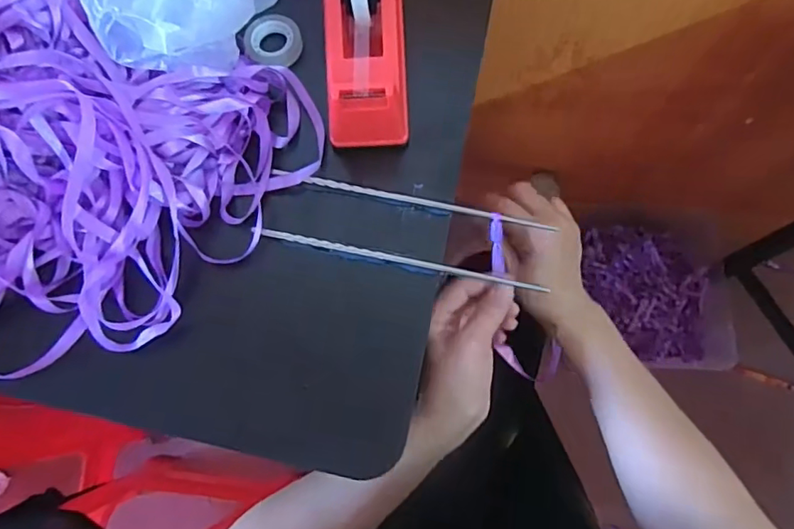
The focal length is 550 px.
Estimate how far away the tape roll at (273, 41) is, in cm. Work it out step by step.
Edges: (242, 41), (302, 41)
Actual size ~ 5.1 cm
Size in pixels = 302 - 242 = 60 px
Depth = focal length * actual size / size in pixels = 550 * 5.1 / 60 = 46.8 cm
